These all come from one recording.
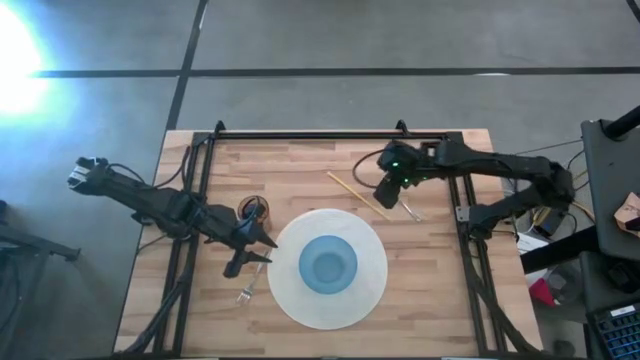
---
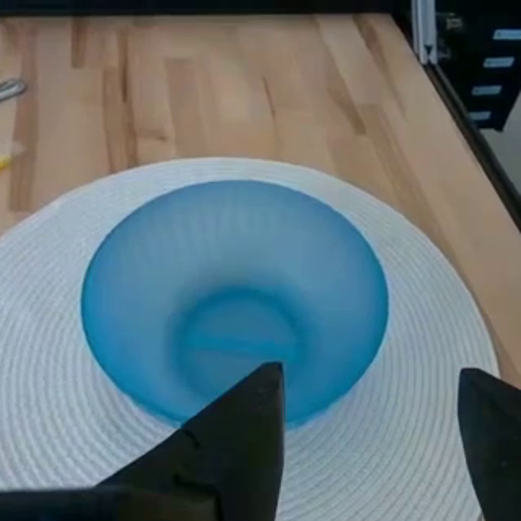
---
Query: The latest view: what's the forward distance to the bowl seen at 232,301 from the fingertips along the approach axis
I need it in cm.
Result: 25.6 cm
